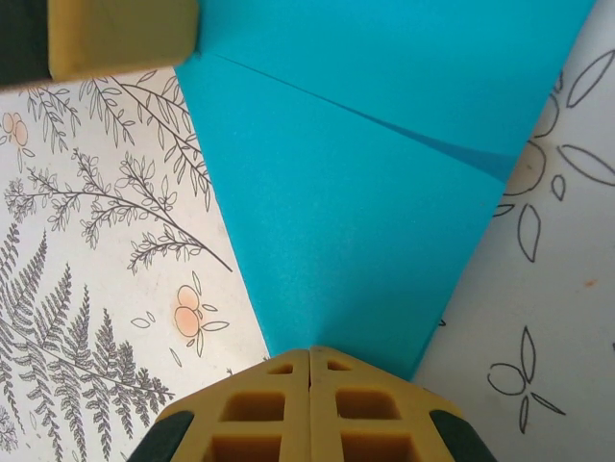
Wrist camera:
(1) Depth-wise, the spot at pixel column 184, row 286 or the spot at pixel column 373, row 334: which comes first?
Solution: spot at pixel column 373, row 334
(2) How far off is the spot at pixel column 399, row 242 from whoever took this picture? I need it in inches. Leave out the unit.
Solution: 3.2
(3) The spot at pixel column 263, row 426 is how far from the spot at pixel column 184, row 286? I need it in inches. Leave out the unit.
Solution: 2.5
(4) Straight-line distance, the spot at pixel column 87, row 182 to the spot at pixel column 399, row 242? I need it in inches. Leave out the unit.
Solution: 4.3
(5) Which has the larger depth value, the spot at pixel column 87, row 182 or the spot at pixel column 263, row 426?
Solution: spot at pixel column 87, row 182
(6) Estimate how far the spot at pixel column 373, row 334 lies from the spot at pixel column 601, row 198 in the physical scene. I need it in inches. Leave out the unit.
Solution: 2.0
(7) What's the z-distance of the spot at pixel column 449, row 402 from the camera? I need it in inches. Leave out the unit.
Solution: 2.6
